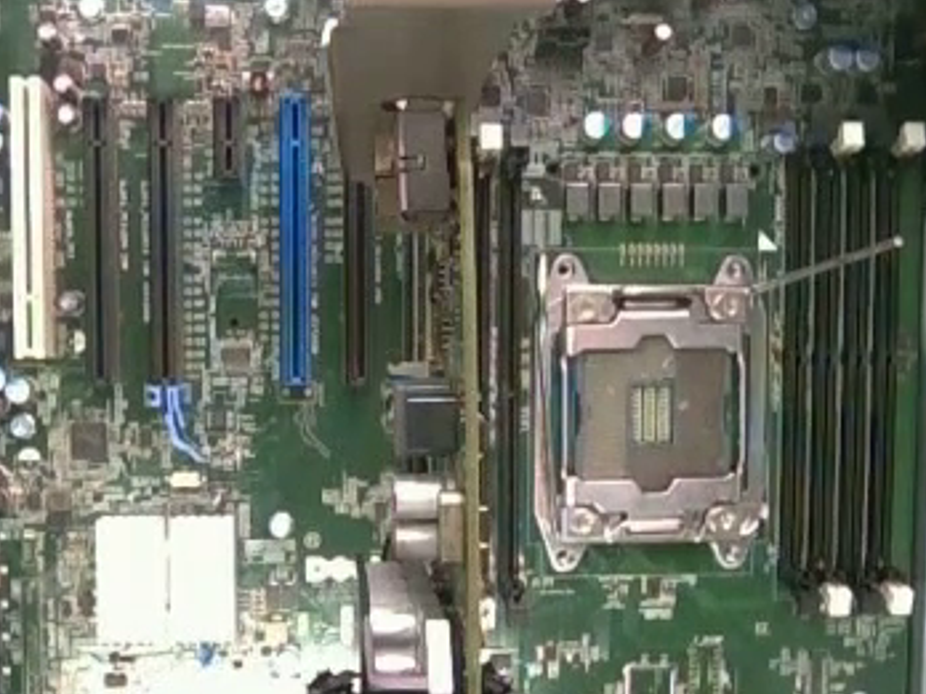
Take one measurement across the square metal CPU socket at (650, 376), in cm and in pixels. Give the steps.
Actual size ~ 8.4 cm
Edges: (648, 542), (652, 284)
Apparent size = sqrt((652 - 648)**2 + (542 - 284)**2) = 258 px
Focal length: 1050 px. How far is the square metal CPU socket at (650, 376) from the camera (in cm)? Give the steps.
Distance from the camera = focal length * actual size / apparent size = 1050 * 8.4 / 258 = 34.2 cm
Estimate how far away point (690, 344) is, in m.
0.34
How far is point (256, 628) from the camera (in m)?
0.34
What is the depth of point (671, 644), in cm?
34.9
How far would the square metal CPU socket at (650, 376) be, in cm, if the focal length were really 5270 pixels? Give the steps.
Distance from the camera = focal length * actual size / apparent size = 5270 * 8.4 / 258 = 171.6 cm
